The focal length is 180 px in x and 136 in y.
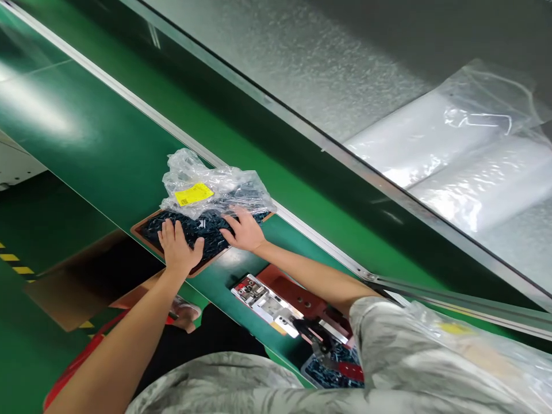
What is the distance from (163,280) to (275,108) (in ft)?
1.633

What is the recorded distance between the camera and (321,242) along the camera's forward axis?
2.197ft

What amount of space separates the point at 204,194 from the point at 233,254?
11.48 inches

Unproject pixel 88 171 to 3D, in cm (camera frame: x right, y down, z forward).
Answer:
(-62.3, -15.9, 47.5)

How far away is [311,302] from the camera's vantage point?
0.404 meters

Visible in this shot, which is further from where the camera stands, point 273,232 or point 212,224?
point 273,232

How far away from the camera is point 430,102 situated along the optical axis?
319 millimetres

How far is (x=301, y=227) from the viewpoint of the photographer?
65.1cm

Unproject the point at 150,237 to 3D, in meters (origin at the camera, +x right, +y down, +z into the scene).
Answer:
(-0.349, 0.114, 0.439)

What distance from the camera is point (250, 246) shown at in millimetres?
459

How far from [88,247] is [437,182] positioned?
49.81 inches

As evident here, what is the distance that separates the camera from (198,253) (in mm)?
407

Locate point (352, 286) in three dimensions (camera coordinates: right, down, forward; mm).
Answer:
(136, 196, 376)

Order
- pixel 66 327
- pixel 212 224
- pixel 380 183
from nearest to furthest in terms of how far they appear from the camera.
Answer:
pixel 380 183 → pixel 212 224 → pixel 66 327

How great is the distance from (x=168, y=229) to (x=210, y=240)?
4.67 inches

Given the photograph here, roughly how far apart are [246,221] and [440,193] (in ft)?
1.116

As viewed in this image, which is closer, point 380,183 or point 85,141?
point 380,183

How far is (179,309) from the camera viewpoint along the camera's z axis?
3.297 ft

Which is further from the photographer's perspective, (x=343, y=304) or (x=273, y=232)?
(x=273, y=232)

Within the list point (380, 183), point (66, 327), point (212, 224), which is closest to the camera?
point (380, 183)

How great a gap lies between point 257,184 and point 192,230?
23.9cm

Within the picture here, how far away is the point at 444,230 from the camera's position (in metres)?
0.372

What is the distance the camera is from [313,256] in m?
0.670
